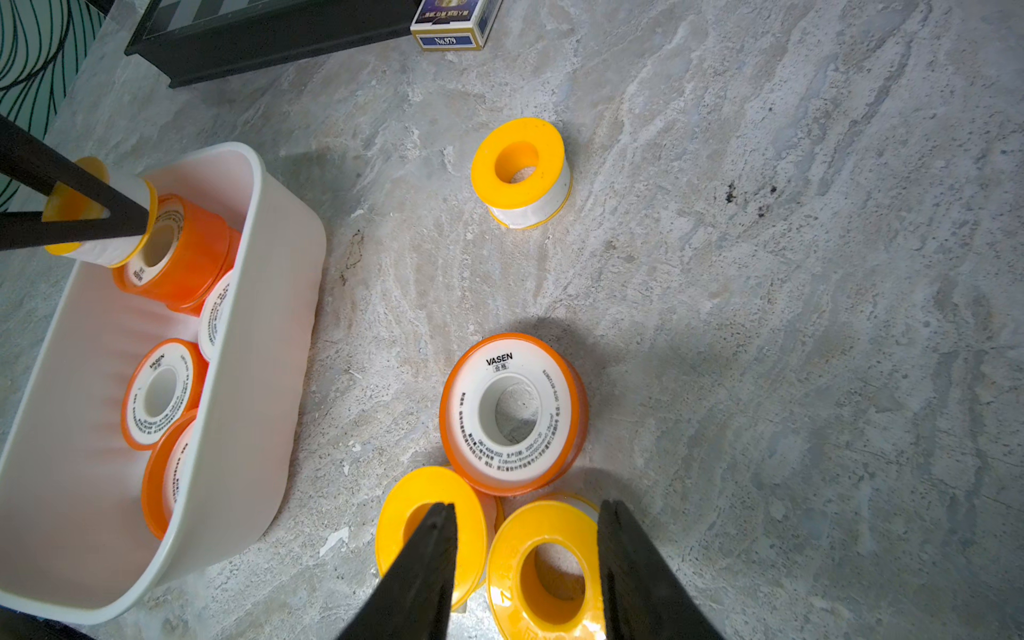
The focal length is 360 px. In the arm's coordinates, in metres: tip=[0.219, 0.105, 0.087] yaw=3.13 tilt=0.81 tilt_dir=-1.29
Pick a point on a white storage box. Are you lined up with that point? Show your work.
White storage box: at (94, 536)
Where the gripper would land if lowered vertically: (571, 484)
Error right in the picture ≈ -0.304 m
Error up in the picture ≈ -0.040 m
Picture right, in the arm's axes = (cos(yaw), sin(yaw)) = (cos(3.13), sin(3.13)) = (-1.000, 0.012)
Picture up, in the arm's axes = (-sin(yaw), cos(yaw)) = (-0.012, -1.000)
Move = error right × picture right + error up × picture up = -0.304 × (-1.000, 0.012) + (-0.040) × (-0.012, -1.000) = (0.304, 0.036) m
Goal = tip + move = (0.219, 0.105) + (0.304, 0.036) = (0.523, 0.141) m
Distance to move = √(0.304² + 0.036²) = 0.306 m
Lined up (within 0.02 m)? 0.306 ≥ 0.02, so no
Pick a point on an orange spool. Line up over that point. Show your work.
Orange spool: at (172, 272)
Where the gripper would land if lowered vertically: (571, 484)
Error right in the picture ≈ -0.245 m
Error up in the picture ≈ 0.111 m
Picture right, in the arm's axes = (cos(yaw), sin(yaw)) = (cos(3.13), sin(3.13)) = (-1.000, 0.012)
Picture up, in the arm's axes = (-sin(yaw), cos(yaw)) = (-0.012, -1.000)
Move = error right × picture right + error up × picture up = -0.245 × (-1.000, 0.012) + 0.111 × (-0.012, -1.000) = (0.244, -0.114) m
Goal = tip + move = (0.219, 0.105) + (0.244, -0.114) = (0.463, -0.009) m
Distance to move = √(0.244² + (-0.114)²) = 0.269 m
Lined up to begin with (within 0.02 m)? 0.269 ≥ 0.02, so no
